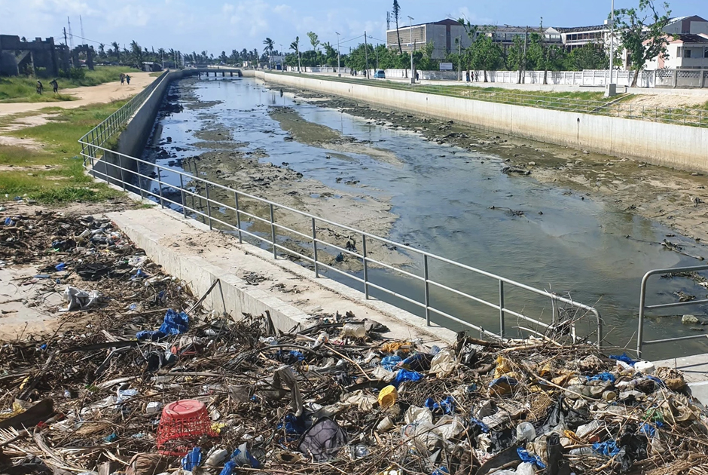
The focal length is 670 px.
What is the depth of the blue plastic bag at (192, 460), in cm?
522.7
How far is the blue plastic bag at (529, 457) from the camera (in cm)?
490.6
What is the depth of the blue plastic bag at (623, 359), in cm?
666.8
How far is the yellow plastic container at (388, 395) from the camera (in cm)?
589.8
